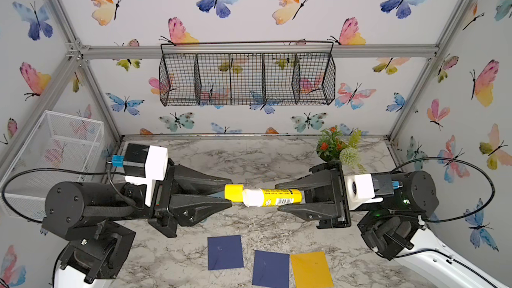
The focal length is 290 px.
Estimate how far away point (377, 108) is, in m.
1.17
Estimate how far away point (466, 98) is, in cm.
83.9
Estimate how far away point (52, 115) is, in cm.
76.0
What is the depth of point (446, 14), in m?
0.89
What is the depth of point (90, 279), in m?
0.40
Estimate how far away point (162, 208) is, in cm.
37.4
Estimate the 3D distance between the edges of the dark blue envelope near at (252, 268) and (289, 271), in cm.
11.4
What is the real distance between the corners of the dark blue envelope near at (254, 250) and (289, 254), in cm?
11.2
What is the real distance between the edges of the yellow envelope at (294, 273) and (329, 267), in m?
0.11
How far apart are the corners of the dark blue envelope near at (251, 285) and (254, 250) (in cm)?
10.7
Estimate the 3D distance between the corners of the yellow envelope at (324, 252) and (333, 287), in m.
0.10
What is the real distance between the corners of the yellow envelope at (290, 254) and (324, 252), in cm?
10.7
